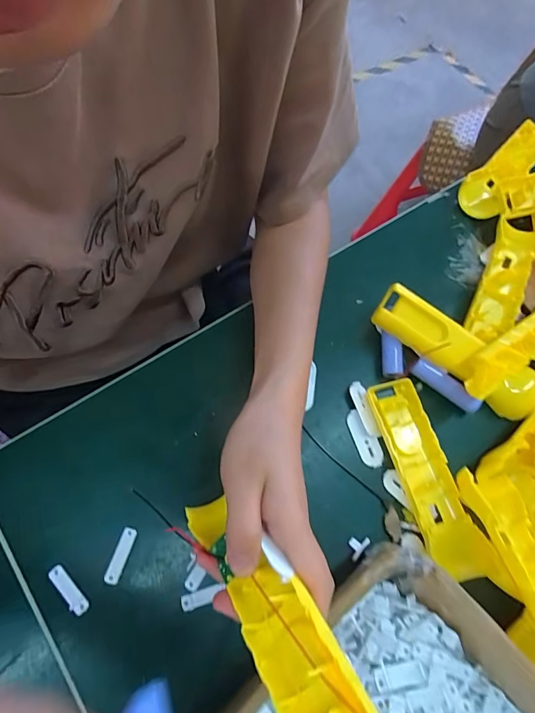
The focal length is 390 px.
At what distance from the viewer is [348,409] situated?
0.355 m

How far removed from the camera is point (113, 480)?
1.048ft

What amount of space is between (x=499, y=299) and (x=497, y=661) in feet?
0.991

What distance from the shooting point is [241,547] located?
21.7 centimetres

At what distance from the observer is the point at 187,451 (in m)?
0.327

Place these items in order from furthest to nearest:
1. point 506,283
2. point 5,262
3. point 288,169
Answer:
1. point 506,283
2. point 288,169
3. point 5,262

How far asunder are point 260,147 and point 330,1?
89 millimetres

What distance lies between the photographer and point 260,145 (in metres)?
0.280

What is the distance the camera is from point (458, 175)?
2.896 ft

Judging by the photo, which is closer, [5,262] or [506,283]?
[5,262]

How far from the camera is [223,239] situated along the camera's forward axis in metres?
0.388

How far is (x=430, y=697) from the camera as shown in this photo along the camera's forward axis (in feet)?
0.783

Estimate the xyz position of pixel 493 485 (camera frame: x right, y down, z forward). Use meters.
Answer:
(0.189, 0.108, 0.330)

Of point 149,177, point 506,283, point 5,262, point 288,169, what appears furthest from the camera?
point 506,283

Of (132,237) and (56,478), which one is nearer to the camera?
(132,237)

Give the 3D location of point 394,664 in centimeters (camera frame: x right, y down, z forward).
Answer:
(8.0, 19.4, 24.9)

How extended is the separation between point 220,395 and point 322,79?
0.245 metres

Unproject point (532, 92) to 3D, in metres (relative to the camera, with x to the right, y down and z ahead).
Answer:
(0.473, -0.470, 0.704)

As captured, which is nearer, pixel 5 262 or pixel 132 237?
pixel 5 262

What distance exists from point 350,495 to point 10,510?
0.269 m

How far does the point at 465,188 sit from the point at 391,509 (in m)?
0.348

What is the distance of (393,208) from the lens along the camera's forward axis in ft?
3.652

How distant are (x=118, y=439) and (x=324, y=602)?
8.18 inches
